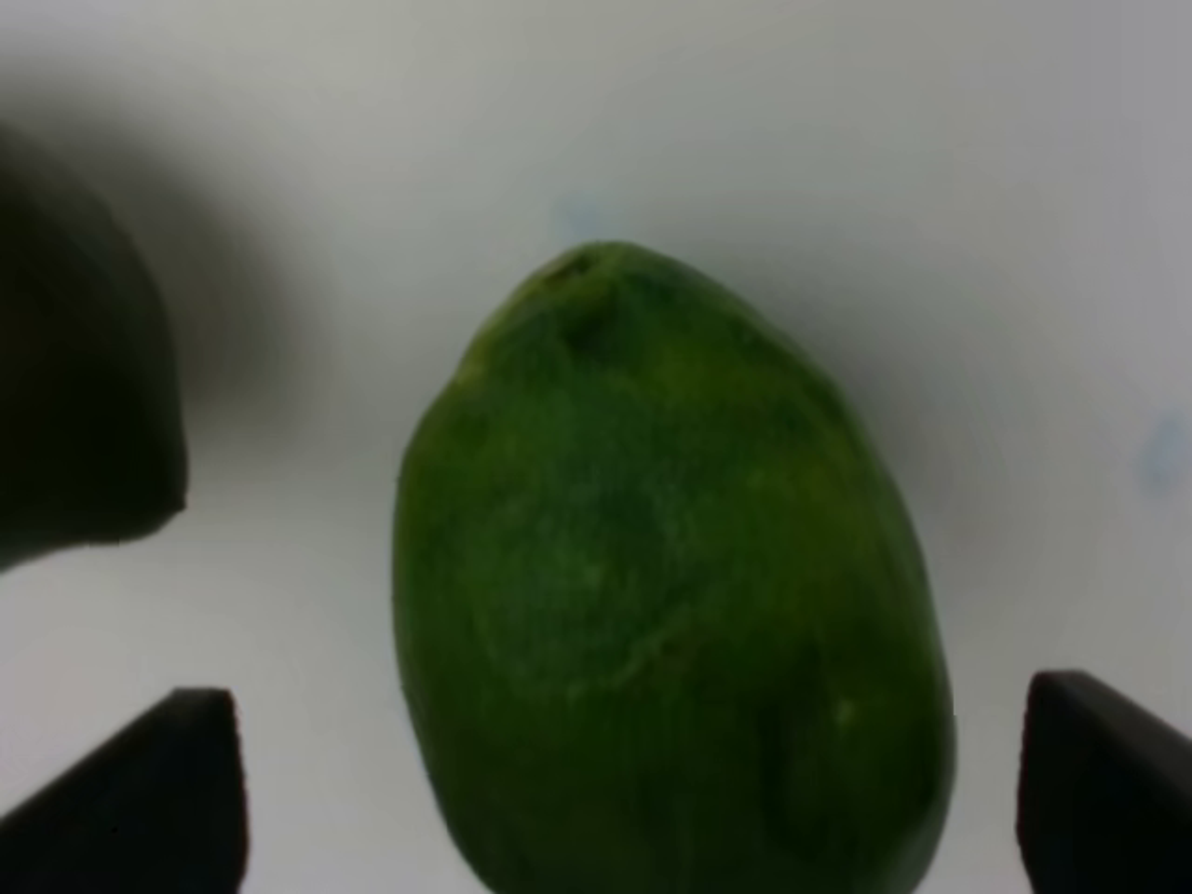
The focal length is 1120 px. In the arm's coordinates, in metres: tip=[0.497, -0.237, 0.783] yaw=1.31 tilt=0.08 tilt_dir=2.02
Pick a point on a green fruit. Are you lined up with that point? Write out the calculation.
Green fruit: pixel (677, 678)
Spot straight below the gripper: (639, 744)
Error right in the image ≈ 0.004 m
Error up in the image ≈ 0.009 m
Image right, in the arm's axes = (cos(yaw), sin(yaw)) = (cos(1.31), sin(1.31)) = (0.258, 0.966)
Image up, in the arm's axes = (-sin(yaw), cos(yaw)) = (-0.966, 0.258)
Move = error right * image right + error up * image up = 0.004 * (0.258, 0.966) + 0.009 * (-0.966, 0.258) = (-0.008, 0.006) m
Goal = tip + move = (0.497, -0.237) + (-0.008, 0.006) = (0.489, -0.231) m
Length of the move = sqrt((-0.008)^2 + 0.006^2) = 0.010 m
Lined up (within 0.02 m)? 0.010 < 0.02, so yes
